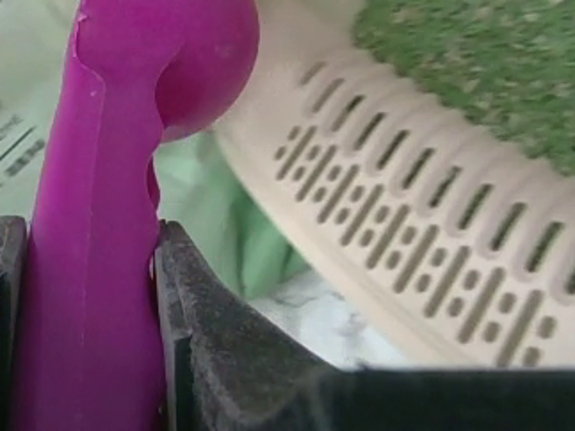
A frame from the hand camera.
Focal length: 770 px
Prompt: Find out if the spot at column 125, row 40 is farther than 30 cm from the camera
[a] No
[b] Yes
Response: a

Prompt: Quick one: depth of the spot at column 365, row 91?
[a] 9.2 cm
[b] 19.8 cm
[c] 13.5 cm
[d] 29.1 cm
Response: d

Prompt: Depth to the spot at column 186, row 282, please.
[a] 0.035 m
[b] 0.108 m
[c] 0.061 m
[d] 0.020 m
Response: b

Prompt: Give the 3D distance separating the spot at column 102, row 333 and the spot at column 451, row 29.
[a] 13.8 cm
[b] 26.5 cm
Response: b

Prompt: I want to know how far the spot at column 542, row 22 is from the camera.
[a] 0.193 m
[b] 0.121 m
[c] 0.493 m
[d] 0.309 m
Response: d

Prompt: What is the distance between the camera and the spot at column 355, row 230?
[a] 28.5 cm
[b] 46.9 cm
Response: a

